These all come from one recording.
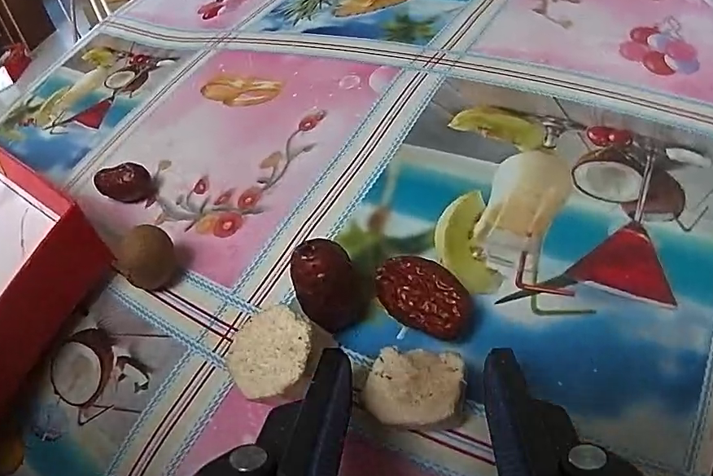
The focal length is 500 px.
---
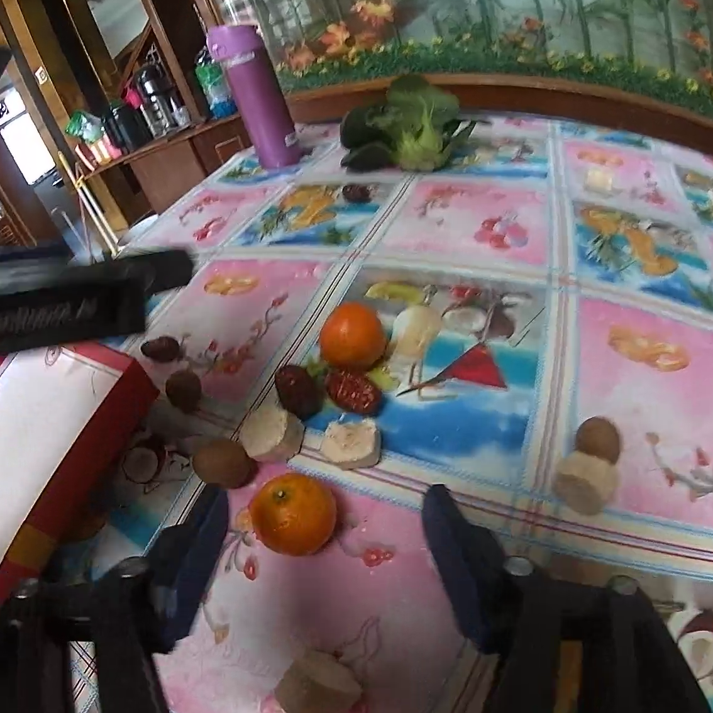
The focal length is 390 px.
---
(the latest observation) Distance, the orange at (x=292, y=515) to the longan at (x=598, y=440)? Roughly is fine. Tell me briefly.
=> That's roughly 12 centimeters.
